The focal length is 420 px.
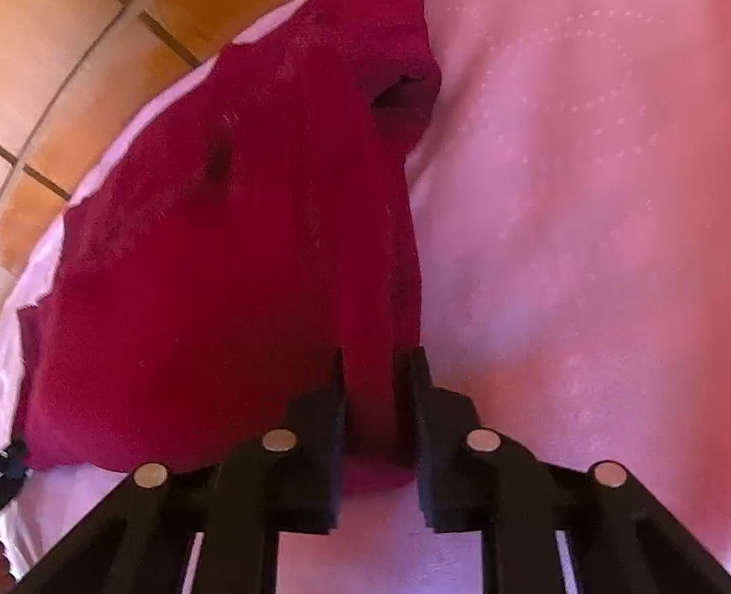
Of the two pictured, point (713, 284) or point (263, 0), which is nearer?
point (713, 284)

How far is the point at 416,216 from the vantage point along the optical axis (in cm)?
17.9

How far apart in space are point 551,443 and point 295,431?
0.268 ft

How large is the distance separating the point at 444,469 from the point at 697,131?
15.4 cm

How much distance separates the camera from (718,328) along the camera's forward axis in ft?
0.322

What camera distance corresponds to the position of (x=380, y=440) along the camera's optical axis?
4.37 inches

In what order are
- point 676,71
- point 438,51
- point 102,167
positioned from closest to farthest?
point 676,71, point 438,51, point 102,167

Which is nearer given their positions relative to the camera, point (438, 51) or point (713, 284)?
point (713, 284)

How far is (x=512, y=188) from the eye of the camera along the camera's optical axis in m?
0.161

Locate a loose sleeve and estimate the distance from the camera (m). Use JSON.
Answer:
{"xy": [402, 96], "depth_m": 0.195}

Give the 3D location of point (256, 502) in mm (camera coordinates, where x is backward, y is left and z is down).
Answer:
(-67, 19, 37)

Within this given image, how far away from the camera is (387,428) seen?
0.111 m

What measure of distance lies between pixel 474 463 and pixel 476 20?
0.797 feet

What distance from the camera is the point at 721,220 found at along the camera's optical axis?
4.11 inches

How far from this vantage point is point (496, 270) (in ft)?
0.503

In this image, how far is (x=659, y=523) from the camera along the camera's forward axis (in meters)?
0.053

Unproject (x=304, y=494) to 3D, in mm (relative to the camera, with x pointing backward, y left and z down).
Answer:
(-73, 12, 38)

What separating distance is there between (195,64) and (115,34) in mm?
135
